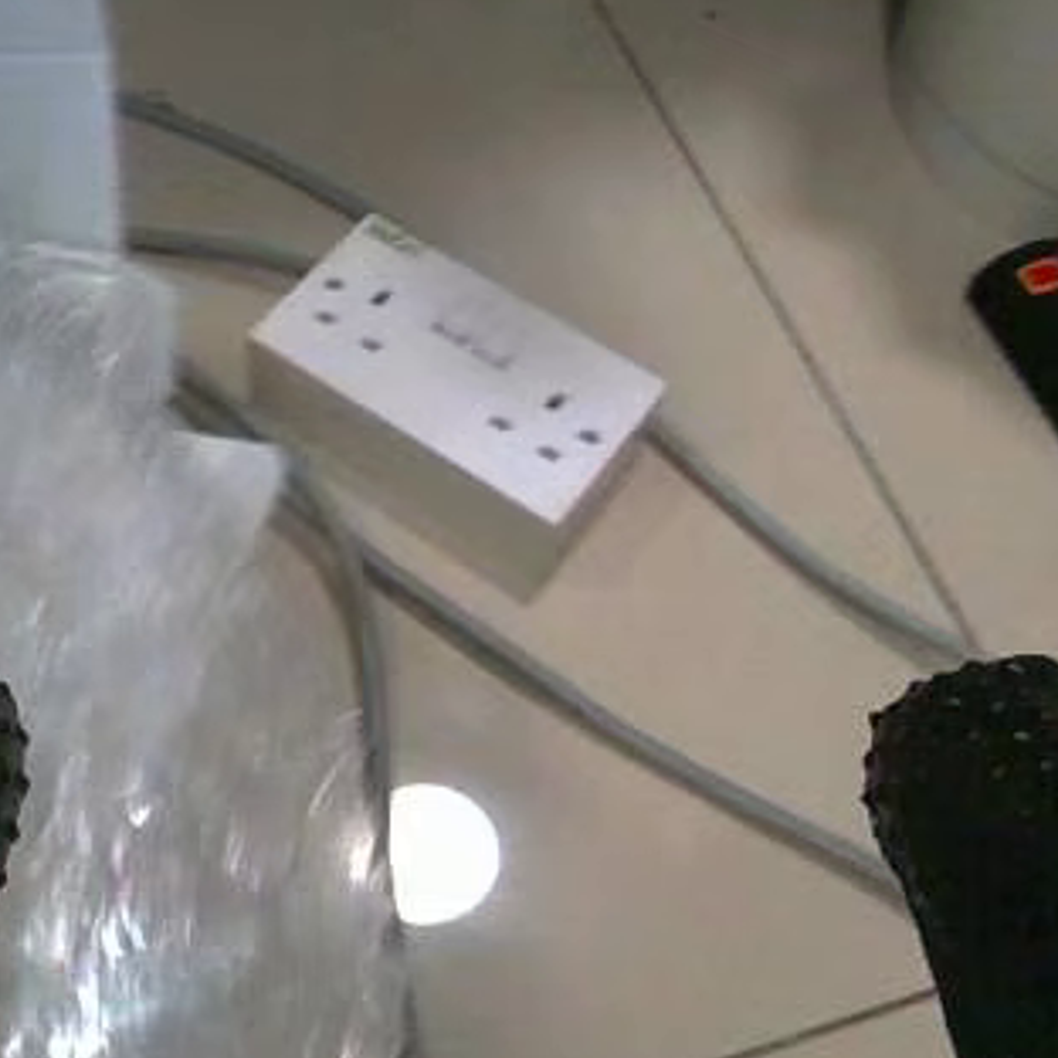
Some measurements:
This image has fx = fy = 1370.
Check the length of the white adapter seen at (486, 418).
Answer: Somewhere around 5.6 inches.
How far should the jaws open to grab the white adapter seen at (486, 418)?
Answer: I'd estimate 3.7 inches.
